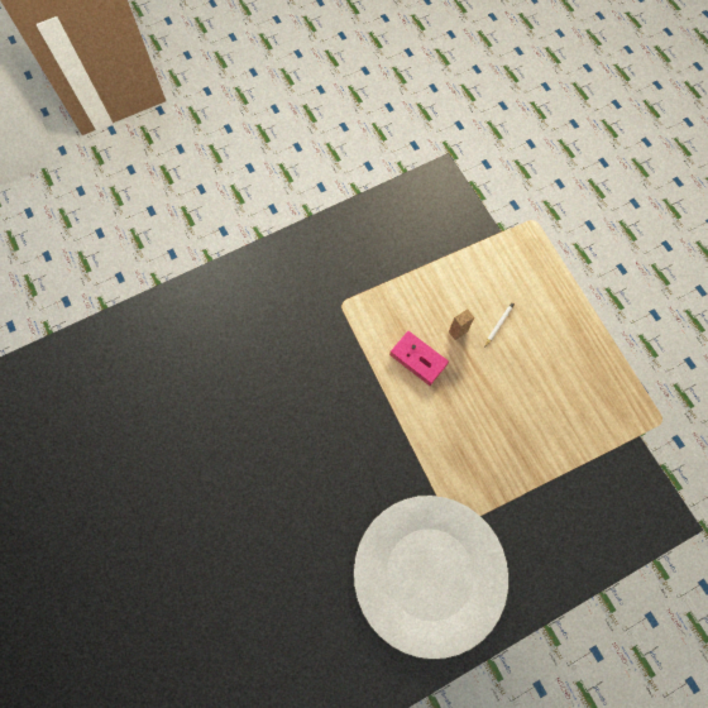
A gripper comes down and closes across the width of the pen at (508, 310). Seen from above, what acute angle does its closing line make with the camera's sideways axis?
Approximately 33°.
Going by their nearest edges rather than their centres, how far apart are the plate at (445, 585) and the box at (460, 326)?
Approximately 11 inches.
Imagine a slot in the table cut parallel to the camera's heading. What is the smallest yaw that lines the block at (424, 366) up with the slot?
Approximately 51°.
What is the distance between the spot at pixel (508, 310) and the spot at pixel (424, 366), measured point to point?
Approximately 7 inches.
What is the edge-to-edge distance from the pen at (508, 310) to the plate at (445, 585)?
Approximately 10 inches.
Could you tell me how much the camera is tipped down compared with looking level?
Approximately 71°.
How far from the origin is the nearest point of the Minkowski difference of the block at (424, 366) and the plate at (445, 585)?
Approximately 7 inches.
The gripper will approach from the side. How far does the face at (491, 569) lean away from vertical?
Approximately 76°.
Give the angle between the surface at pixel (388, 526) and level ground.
Approximately 14°.
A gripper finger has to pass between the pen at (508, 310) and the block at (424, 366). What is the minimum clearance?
Approximately 3 inches.
